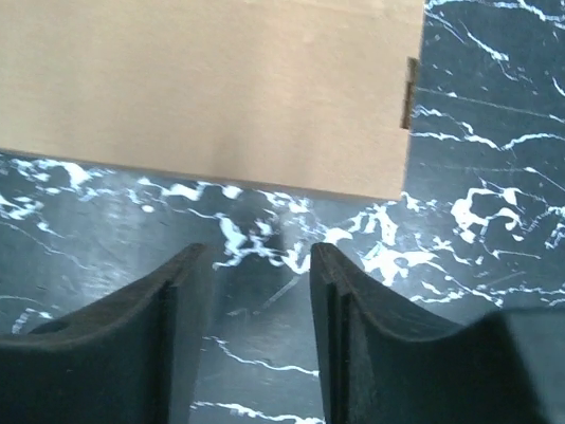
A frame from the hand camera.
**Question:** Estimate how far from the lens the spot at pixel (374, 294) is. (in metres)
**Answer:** Somewhere near 0.094 m.

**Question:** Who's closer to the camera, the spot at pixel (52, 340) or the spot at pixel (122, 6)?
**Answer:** Going with the spot at pixel (52, 340).

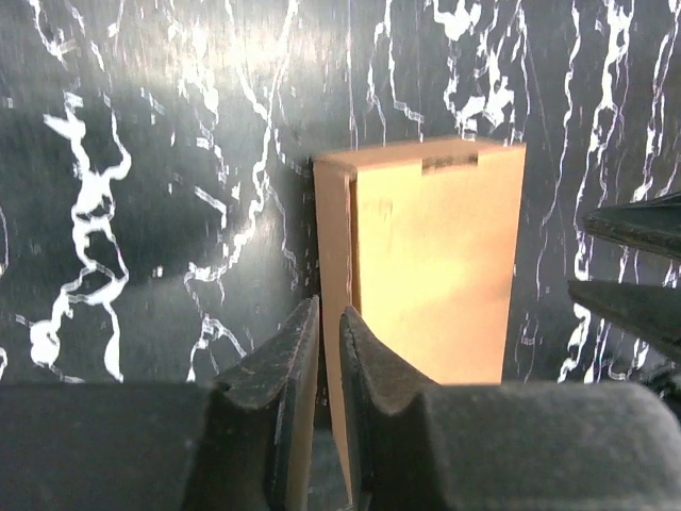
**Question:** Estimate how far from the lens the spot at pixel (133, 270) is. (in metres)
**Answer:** Somewhere near 0.190 m.

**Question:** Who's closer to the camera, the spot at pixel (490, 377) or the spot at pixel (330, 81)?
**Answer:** Going with the spot at pixel (330, 81).

